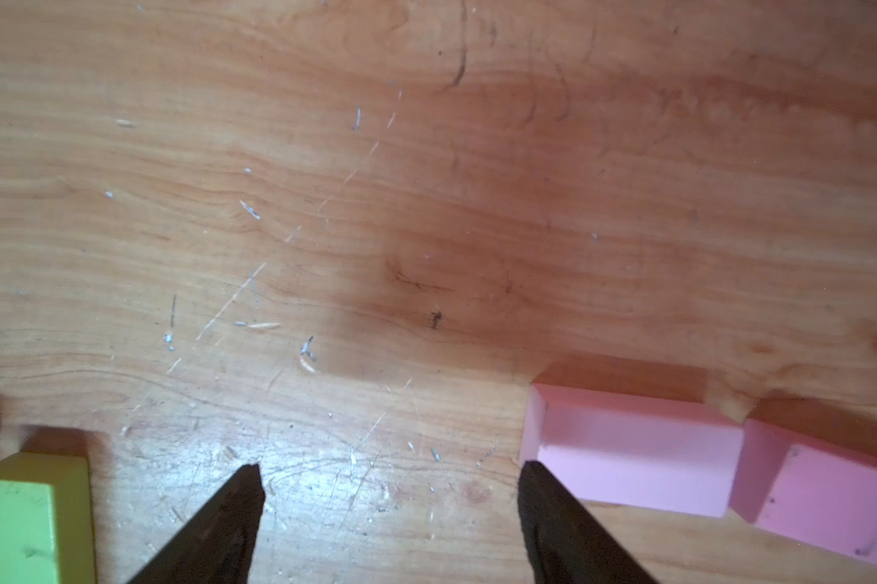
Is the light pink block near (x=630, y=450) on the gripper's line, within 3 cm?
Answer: no
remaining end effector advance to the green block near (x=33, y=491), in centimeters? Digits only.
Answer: 1.6
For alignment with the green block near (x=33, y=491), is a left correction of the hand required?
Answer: yes
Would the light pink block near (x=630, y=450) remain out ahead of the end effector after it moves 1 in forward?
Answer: no
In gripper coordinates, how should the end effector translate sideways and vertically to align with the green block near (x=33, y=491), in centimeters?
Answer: 12.9 to the left / 2.8 down
